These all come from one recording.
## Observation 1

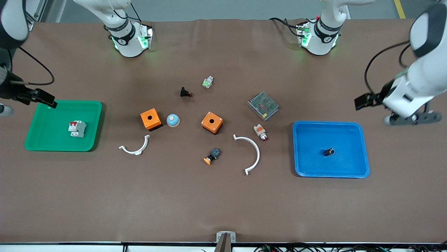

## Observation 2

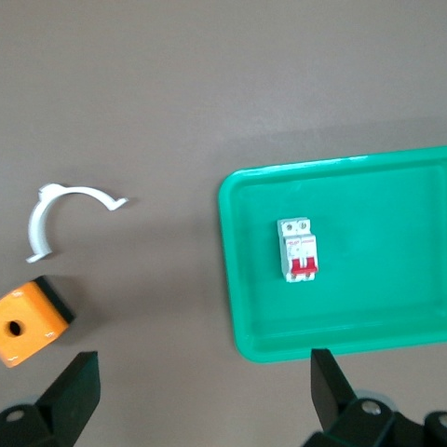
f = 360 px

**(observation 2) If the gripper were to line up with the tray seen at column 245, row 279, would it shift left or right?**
right

